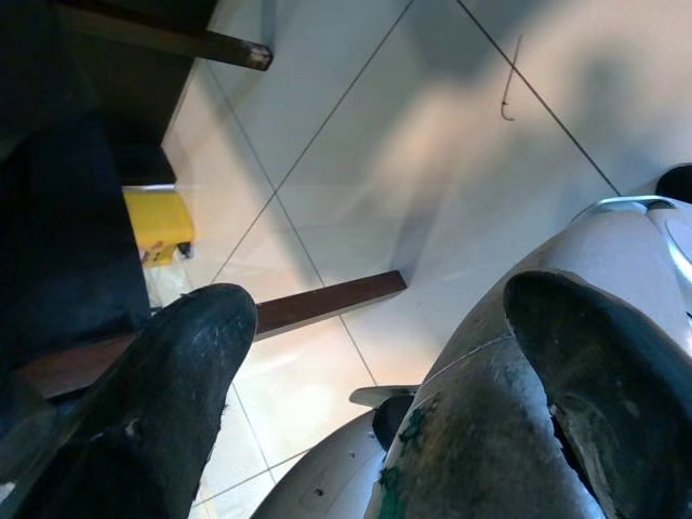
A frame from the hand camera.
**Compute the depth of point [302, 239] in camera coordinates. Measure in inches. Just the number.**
41.8

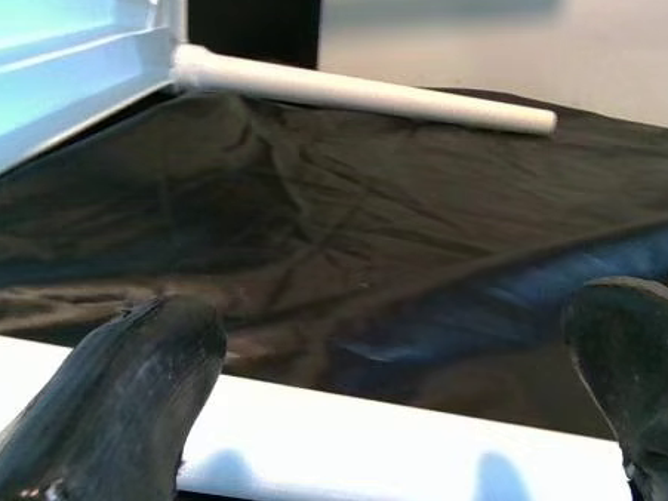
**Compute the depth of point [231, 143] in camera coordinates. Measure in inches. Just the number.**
16.7

